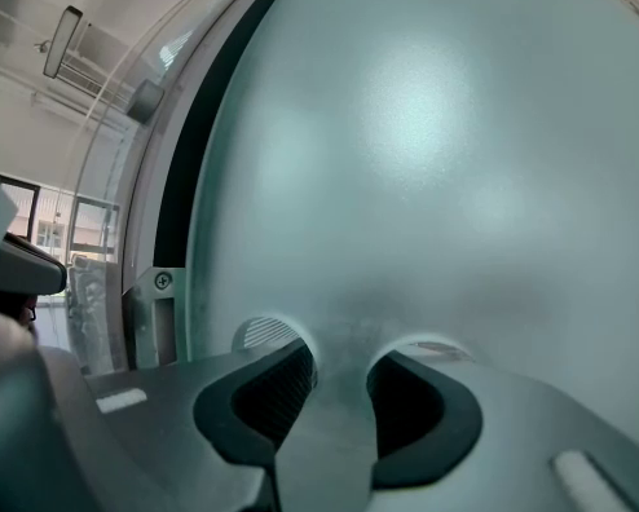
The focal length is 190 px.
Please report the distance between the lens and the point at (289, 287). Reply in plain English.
About 4.4 inches from the camera.
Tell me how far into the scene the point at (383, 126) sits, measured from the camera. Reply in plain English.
Close to 3.8 inches.
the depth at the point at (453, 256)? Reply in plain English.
Around 3.5 inches.
